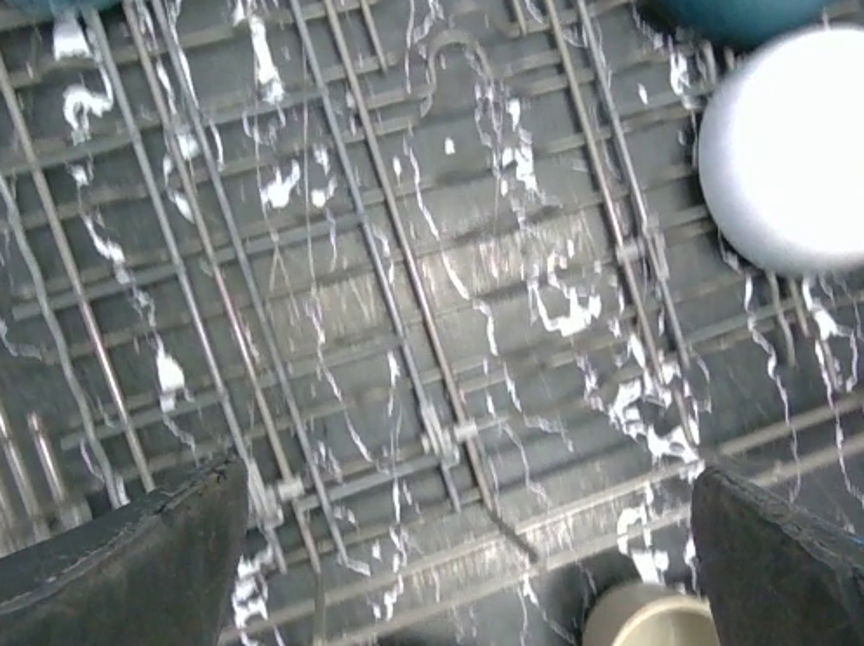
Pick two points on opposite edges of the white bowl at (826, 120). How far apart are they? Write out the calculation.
Real size: about 10.9 cm
Edges: (815, 28), (837, 270)
Size in pixels = sqrt((837 - 815)^2 + (270 - 28)^2) = 243 px
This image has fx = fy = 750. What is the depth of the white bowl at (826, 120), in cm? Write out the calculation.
Distance = focal length * real size / size in pixels = 750 * 10.9 / 243 = 33.6 cm
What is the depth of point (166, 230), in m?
0.325
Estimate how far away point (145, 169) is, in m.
0.323
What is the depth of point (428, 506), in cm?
36.0
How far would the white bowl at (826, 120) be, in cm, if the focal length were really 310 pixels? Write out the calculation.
Distance = focal length * real size / size in pixels = 310 * 10.9 / 243 = 13.9 cm
